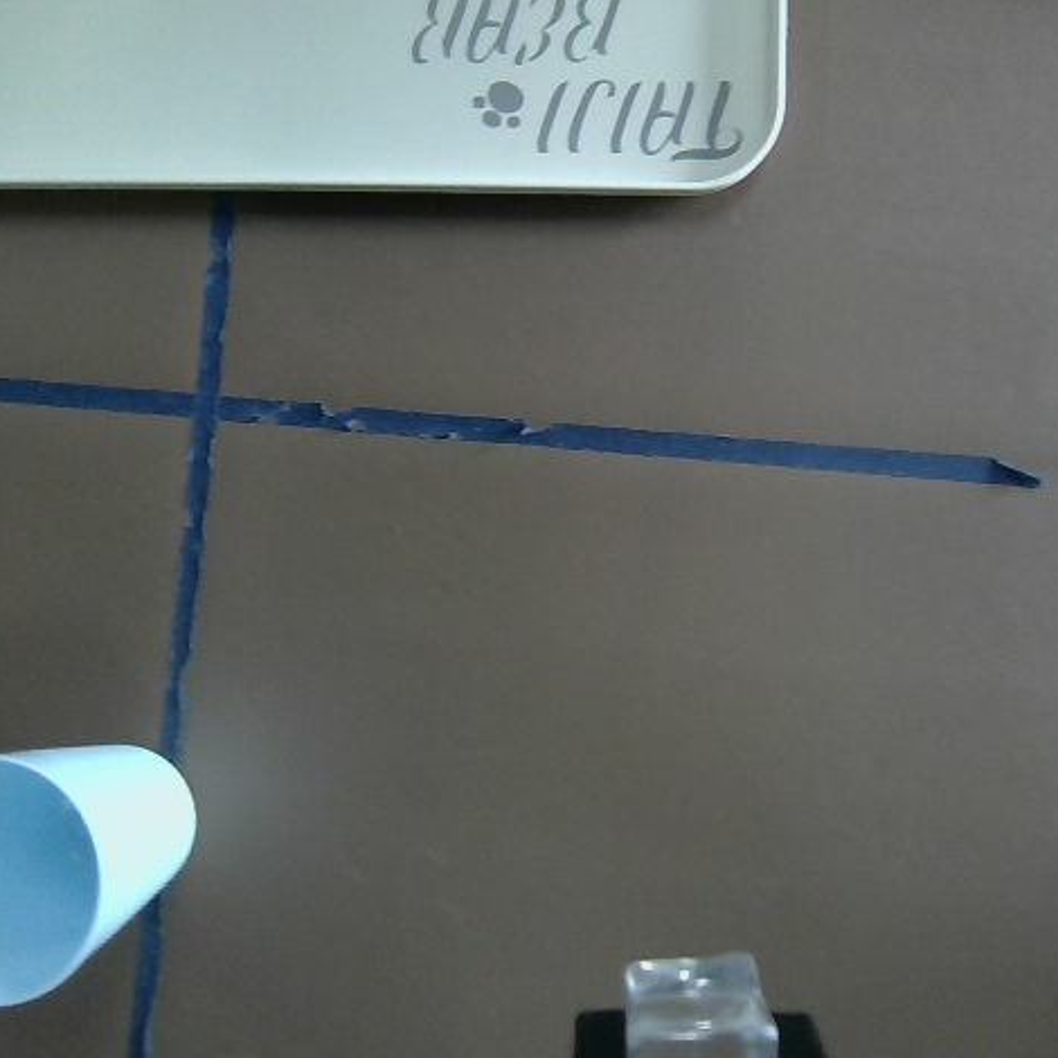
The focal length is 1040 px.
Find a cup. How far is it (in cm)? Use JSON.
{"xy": [21, 856], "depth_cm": 34.9}
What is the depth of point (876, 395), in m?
0.387
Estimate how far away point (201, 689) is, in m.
0.400
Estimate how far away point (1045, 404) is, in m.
0.382
